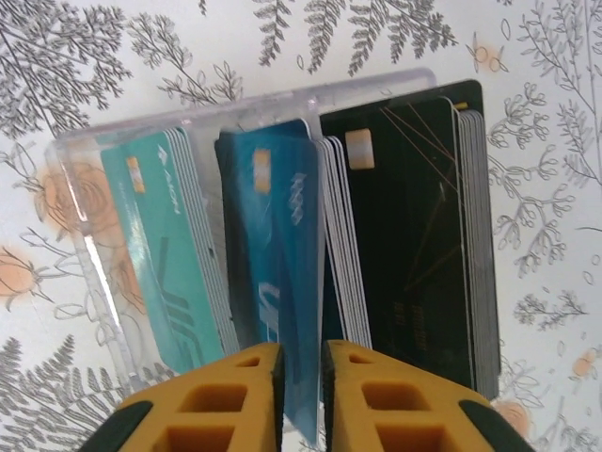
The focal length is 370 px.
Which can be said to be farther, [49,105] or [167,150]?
[49,105]

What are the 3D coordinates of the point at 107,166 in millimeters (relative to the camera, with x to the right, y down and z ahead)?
(-68, -21, 129)

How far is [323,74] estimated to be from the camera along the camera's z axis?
15.5 centimetres

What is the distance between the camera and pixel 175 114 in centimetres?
14.2

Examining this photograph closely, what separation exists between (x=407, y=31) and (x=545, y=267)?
5.86 inches

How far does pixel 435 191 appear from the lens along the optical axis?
93 millimetres

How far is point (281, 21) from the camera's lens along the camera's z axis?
146mm

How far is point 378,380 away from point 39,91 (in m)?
0.144

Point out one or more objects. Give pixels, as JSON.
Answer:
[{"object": "blue card", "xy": [282, 245]}]

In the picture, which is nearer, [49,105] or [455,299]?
[455,299]

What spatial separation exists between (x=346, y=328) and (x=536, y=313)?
0.553 feet

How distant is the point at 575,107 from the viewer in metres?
0.193

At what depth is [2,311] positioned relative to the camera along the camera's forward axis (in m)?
0.138

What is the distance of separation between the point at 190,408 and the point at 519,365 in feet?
0.705

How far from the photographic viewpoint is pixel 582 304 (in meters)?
0.220

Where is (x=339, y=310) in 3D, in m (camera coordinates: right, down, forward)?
(0.010, 0.023, 0.101)

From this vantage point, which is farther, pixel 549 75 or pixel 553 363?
pixel 553 363

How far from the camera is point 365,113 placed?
0.315 feet
